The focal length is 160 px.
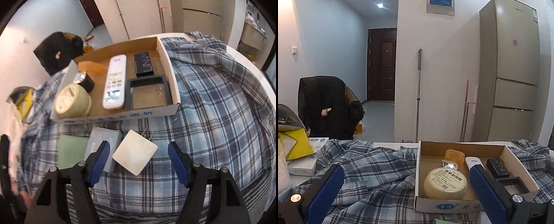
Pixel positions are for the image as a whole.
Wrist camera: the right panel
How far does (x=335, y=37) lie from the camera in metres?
2.35

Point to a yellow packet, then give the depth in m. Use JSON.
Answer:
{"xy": [298, 147], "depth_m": 0.302}

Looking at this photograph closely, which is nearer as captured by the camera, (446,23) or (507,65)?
(507,65)

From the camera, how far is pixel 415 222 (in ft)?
0.63

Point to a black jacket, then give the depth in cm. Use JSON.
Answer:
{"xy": [324, 107], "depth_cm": 124.5}

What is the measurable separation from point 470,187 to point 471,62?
5.297 ft

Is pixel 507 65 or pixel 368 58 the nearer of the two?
pixel 507 65

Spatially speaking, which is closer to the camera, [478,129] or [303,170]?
[303,170]

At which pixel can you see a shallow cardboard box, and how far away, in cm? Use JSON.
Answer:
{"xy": [422, 200], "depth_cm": 20.0}

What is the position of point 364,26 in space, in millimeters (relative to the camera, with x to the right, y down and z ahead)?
(-1380, -2389, 3644)

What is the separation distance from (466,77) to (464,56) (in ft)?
0.80

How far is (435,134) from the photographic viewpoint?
1.83 meters

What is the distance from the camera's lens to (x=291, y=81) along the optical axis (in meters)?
1.41

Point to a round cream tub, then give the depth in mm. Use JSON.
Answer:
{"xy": [444, 182], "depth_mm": 223}

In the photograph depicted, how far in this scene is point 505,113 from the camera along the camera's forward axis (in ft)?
4.11

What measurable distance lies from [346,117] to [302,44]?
129.4 cm

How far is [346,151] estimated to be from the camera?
359 mm

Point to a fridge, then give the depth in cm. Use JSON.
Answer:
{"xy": [513, 67], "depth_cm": 114.2}

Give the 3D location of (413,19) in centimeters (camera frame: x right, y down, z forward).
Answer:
(-1.4, -105.0, 152.5)

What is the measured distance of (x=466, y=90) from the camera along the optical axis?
4.899 feet

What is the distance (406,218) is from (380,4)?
3740 millimetres

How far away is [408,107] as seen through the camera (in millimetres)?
1760
